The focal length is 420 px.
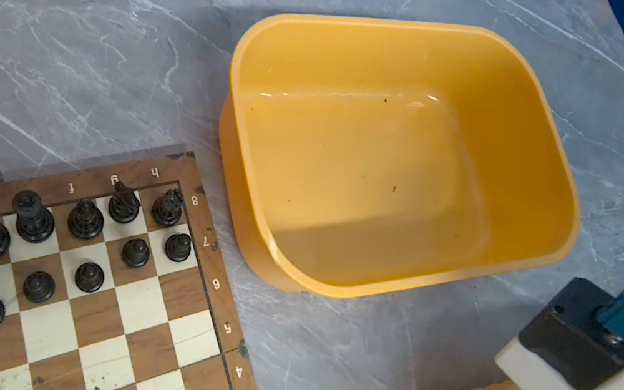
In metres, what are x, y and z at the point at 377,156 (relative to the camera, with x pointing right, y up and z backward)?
(0.046, 0.027, -0.356)

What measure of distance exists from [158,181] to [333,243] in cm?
13.2

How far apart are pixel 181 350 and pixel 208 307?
0.028 metres

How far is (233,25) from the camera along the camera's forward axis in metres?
0.334

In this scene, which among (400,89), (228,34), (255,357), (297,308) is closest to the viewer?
(255,357)

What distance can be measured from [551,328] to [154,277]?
193 mm

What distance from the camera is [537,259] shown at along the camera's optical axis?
30.7cm

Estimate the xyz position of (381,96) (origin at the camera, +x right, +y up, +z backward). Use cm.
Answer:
(5.1, 7.5, -37.6)

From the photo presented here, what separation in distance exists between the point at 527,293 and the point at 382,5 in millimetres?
263

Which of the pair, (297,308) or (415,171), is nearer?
(297,308)

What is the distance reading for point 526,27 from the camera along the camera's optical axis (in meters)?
0.508

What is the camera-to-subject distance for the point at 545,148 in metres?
0.357

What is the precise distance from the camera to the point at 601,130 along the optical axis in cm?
51.0

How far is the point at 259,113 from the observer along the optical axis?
1.030 feet

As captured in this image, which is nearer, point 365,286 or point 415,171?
point 365,286

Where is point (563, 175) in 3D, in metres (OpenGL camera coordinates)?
(0.167, 0.011, -0.348)

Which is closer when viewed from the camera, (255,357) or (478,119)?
(255,357)

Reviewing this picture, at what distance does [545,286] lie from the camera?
405 millimetres

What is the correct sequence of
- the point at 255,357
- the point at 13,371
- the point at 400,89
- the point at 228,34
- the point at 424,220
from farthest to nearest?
the point at 400,89, the point at 424,220, the point at 228,34, the point at 255,357, the point at 13,371

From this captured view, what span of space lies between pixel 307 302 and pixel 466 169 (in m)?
0.186

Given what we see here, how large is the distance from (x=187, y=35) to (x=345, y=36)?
114 millimetres

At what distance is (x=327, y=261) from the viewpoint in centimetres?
30.5

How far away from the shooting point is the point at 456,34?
0.343 meters
